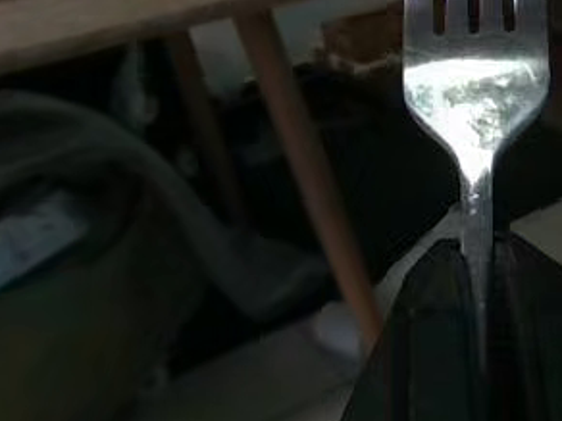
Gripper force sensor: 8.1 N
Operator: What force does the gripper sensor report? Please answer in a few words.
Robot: 8.1 N
Operator: ok so the point at [185, 248] and the point at [56, 222], which one is further away from the camera in this shot
Robot: The point at [185, 248]
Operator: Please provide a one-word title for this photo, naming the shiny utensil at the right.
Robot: Fork
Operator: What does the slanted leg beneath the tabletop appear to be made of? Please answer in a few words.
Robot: Apparently wood
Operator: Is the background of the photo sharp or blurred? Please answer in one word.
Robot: Blurred
Operator: The fork seen at [474, 35] — depth? No need to be exact. Spell it out.
Robot: Five inches
